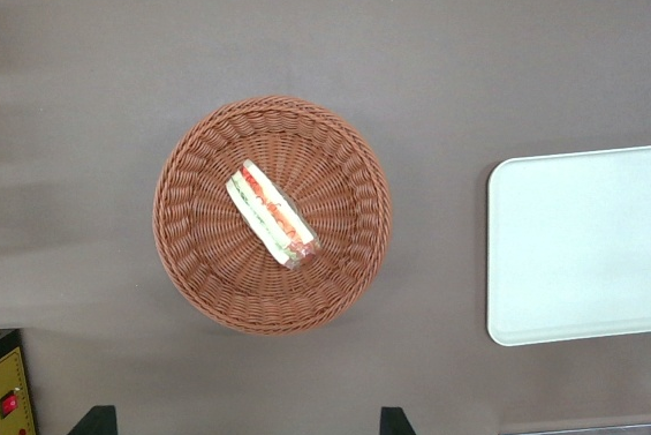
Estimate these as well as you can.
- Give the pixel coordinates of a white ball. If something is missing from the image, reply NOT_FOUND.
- NOT_FOUND
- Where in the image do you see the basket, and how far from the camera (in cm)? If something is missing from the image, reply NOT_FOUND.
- (195,257), 59cm
